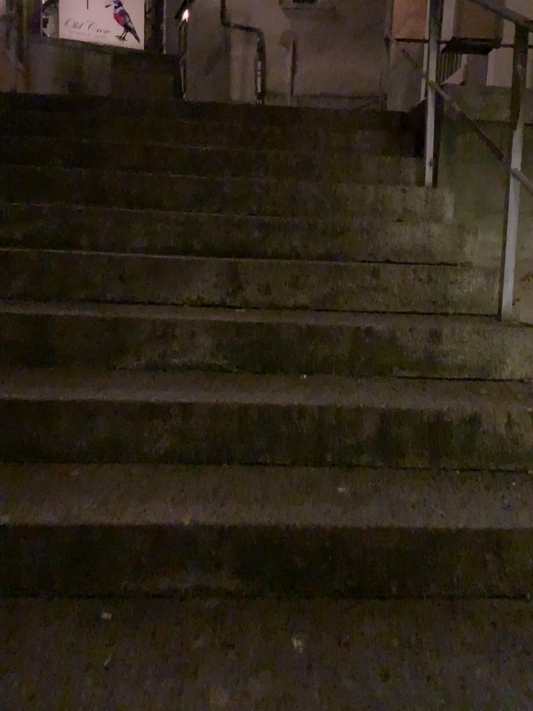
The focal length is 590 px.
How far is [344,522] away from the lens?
3.98 feet

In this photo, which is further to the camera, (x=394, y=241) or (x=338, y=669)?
(x=394, y=241)

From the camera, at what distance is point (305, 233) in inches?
92.5

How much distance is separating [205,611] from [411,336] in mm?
1018

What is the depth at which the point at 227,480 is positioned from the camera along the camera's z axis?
1.39 metres

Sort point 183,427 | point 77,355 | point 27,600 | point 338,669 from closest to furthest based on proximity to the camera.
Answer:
1. point 338,669
2. point 27,600
3. point 183,427
4. point 77,355

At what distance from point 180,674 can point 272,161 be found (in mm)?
2454

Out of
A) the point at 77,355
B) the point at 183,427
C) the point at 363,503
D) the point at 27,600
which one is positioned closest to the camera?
the point at 27,600

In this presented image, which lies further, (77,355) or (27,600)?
(77,355)

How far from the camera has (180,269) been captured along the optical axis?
2.10 meters

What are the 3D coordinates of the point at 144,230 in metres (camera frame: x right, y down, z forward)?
(-0.47, -0.46, 2.30)

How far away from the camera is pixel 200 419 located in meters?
1.46

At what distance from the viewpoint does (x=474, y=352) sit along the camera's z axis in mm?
1799

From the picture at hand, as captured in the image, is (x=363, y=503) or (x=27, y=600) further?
(x=363, y=503)

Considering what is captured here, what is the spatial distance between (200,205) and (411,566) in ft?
5.78

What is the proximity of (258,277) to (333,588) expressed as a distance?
3.81ft

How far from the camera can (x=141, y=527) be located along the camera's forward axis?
1172 millimetres

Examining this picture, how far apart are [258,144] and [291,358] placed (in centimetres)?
174

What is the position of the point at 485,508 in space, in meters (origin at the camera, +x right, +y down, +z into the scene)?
(0.50, 0.36, 1.33)

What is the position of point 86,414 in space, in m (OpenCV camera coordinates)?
(-0.44, 0.16, 1.45)

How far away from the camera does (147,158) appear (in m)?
2.89

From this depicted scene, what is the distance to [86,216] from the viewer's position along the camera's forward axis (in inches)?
93.0

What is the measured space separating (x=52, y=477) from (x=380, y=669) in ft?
2.66
